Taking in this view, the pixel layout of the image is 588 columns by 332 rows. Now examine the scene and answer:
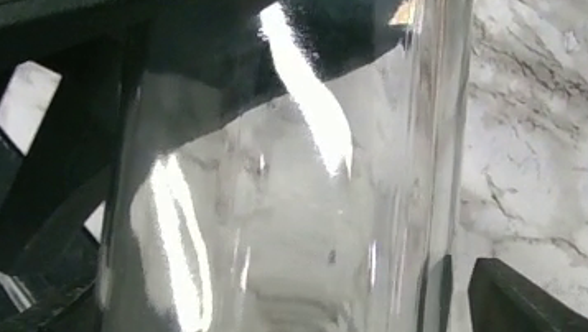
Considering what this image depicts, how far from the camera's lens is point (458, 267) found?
1.232ft

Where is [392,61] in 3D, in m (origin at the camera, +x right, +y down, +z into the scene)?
(0.016, -0.017, 0.115)

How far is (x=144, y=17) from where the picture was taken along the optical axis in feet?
0.350

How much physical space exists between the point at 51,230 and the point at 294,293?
89mm

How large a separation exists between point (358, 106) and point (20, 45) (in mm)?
51

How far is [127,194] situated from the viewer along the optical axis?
0.117 meters

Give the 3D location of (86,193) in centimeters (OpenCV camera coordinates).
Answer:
(-5.0, 0.7, 17.6)

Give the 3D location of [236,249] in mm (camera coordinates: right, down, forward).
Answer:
(-9, 13, 111)

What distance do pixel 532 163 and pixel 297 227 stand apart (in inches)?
11.06

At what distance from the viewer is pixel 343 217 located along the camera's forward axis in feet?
0.367

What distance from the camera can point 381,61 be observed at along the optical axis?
4.54 inches

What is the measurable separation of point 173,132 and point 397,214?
3.8 cm

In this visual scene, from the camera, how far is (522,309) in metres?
0.108

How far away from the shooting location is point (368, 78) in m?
0.115

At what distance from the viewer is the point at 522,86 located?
36.8cm

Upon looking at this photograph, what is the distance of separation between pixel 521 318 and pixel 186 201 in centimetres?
5.5

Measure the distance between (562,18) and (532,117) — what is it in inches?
2.08

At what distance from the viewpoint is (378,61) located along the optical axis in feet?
0.378
